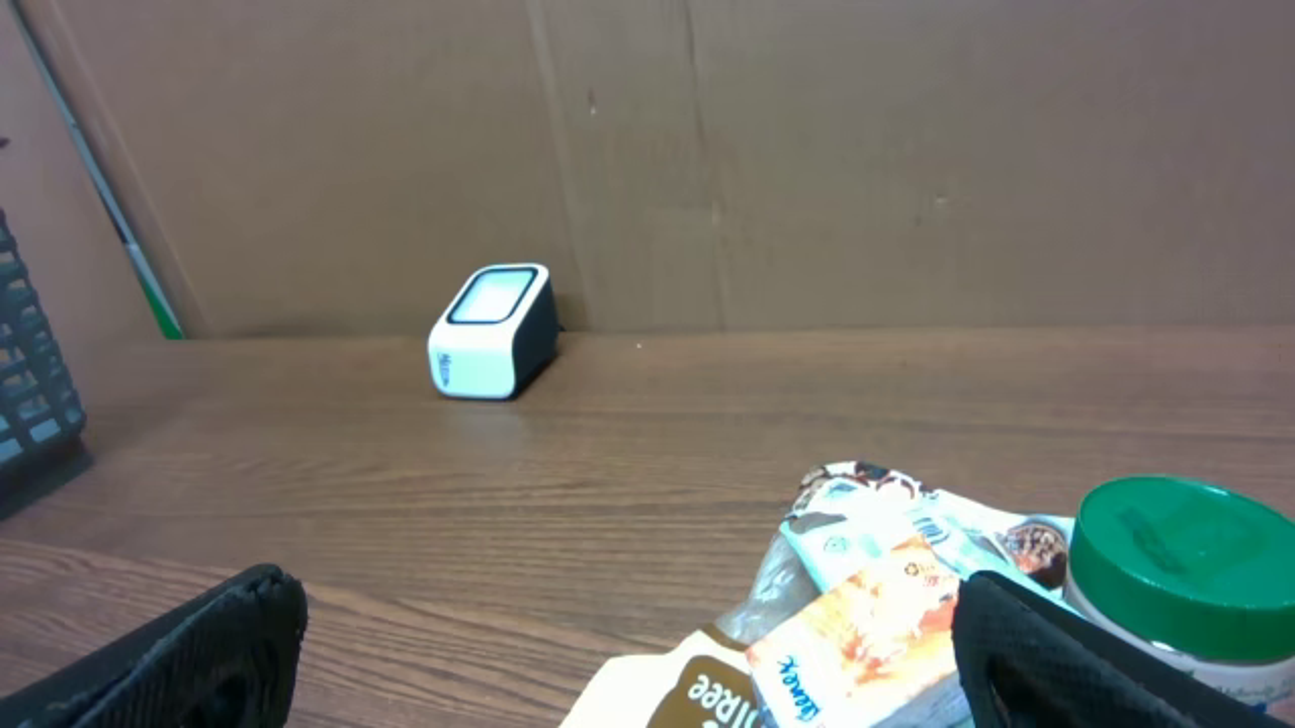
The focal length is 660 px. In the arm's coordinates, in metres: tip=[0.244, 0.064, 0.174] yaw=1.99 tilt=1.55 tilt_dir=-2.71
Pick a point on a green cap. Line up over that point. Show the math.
Green cap: pixel (1180, 547)
Going straight down, the gripper lands: below the picture
Gap right in the picture ≈ 0.166 m
Gap up in the picture ≈ 0.102 m
Picture right, in the arm's axes = (cos(yaw), sin(yaw)) = (cos(1.99), sin(1.99)) = (-0.407, 0.913)
Picture up, in the arm's axes = (-sin(yaw), cos(yaw)) = (-0.913, -0.407)
Move = gap right × picture right + gap up × picture up = 0.166 × (-0.407, 0.913) + 0.102 × (-0.913, -0.407) = (-0.161, 0.110) m
Goal = tip + move = (0.244, 0.064) + (-0.161, 0.110) = (0.083, 0.174) m
Distance to move = √((-0.161)² + 0.110²) = 0.195 m
Lined up to begin with (within 0.02 m)? 0.195 ≥ 0.02, so no
